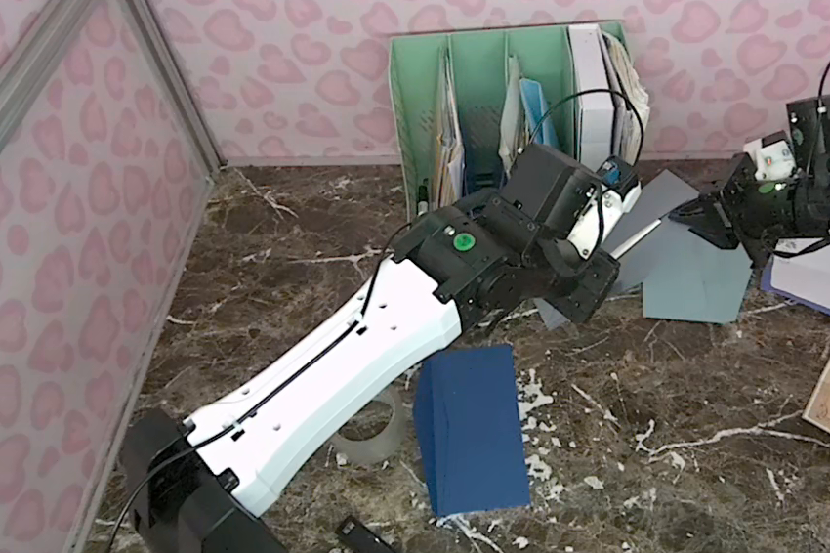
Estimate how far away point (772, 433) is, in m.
0.929
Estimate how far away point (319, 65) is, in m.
1.128
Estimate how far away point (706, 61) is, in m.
1.135
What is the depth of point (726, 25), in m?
1.089
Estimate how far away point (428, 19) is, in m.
1.075
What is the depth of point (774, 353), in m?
1.001
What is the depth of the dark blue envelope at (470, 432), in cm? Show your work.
Actual span ≈ 12.7 cm
Endpoints: (420, 439), (520, 425)
Span in the image = √((520 − 420)² + (439 − 425)²) = 101 px
Focal length ≈ 730 px
Distance from the camera = focal length × actual span / span in the image = 730 × 12.7 / 101 = 91.8 cm
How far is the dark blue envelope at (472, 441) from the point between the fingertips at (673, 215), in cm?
38.6
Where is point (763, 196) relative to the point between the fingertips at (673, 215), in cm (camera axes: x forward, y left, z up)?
-11.0, -6.1, 1.7
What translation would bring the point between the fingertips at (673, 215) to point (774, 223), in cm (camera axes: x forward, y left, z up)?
-12.1, -6.8, -0.8
